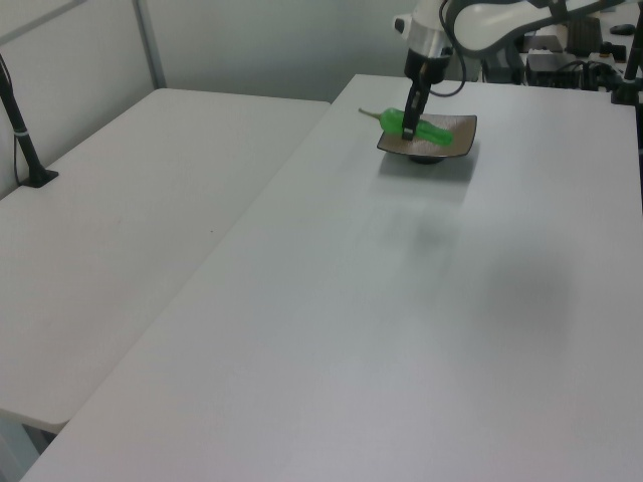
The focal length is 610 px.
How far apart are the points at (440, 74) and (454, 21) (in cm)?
17.9
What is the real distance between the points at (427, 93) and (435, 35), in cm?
12.3
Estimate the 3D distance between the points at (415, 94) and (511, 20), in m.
0.254
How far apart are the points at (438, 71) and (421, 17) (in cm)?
10.2
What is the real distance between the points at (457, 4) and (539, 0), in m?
0.116
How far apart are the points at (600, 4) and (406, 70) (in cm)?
35.0
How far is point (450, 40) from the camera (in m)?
0.940
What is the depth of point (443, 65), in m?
1.073
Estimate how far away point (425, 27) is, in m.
1.019
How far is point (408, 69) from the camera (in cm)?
109.3
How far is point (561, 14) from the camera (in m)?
0.853
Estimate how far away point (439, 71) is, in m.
1.078
